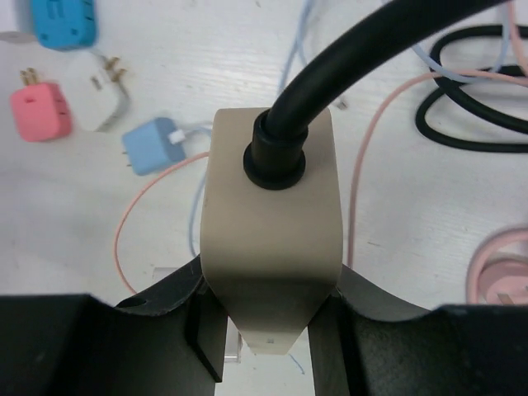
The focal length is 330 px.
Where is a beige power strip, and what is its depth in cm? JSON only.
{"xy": [272, 243], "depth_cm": 7.5}
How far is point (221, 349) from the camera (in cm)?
12.1
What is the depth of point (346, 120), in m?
0.25
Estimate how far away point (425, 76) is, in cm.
22.3
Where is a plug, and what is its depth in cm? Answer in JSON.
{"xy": [41, 113], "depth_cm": 33.5}
